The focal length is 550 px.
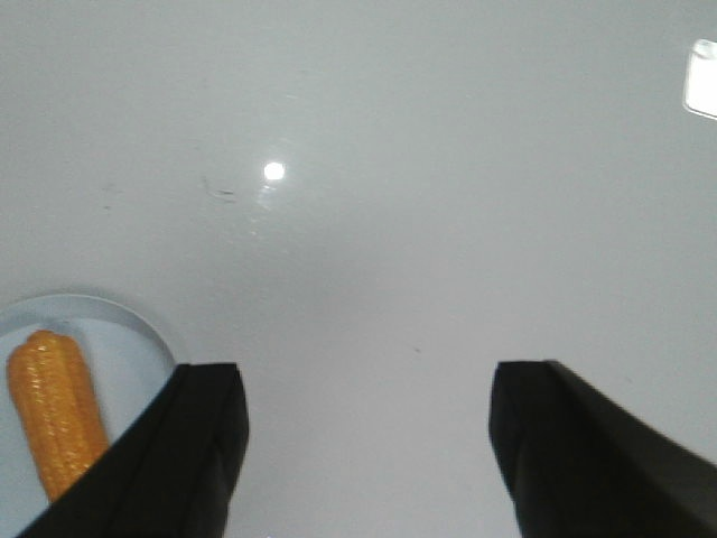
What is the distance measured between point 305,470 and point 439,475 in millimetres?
94

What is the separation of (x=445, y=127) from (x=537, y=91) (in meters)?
0.097

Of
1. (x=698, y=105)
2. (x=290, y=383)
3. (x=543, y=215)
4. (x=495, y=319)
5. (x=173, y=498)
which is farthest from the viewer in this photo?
(x=698, y=105)

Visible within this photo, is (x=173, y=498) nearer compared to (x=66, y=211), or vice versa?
(x=173, y=498)

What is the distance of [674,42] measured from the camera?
54.3 centimetres

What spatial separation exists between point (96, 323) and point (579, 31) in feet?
1.645

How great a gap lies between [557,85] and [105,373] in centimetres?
45.2

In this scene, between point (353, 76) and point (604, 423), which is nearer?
point (604, 423)

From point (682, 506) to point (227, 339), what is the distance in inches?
14.44

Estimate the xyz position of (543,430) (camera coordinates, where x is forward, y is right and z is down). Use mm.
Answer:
(92, 31, 29)

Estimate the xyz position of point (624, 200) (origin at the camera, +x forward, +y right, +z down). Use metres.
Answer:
(0.480, 0.233, -0.048)

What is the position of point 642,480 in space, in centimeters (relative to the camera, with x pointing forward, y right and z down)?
(7.4, 3.8, 3.0)

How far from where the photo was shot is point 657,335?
1.445 ft

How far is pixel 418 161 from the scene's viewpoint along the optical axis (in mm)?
474

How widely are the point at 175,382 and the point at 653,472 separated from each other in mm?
80

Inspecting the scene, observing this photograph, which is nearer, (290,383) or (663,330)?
(290,383)

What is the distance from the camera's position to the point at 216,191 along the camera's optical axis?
447mm

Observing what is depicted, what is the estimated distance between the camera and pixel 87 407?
368 mm

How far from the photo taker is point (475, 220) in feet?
1.509

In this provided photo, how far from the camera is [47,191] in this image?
1.428ft

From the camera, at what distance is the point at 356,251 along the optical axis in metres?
0.441

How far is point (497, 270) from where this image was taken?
0.447 metres

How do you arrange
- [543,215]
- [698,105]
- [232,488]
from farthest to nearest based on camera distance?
[698,105], [543,215], [232,488]
